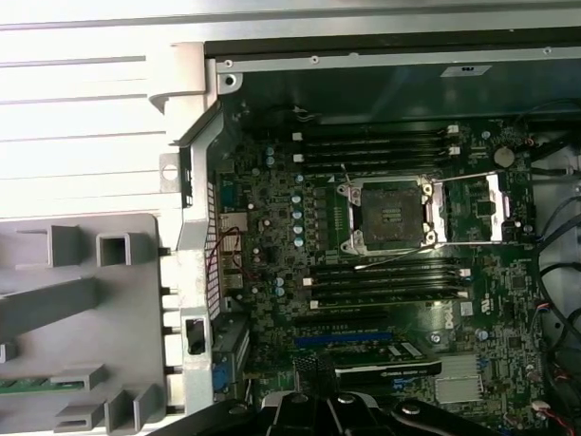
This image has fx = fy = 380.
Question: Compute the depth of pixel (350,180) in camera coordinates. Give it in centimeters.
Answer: About 36 centimeters.

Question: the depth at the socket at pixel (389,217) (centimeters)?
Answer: It's roughly 36 centimeters from the lens.

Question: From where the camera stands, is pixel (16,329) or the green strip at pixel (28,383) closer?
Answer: Pixel (16,329), I think.

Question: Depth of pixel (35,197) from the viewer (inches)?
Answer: The depth is 15 inches.

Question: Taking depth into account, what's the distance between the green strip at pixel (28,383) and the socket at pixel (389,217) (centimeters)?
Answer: Roughly 38 centimeters.

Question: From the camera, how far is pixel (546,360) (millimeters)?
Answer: Somewhere near 357 millimeters.

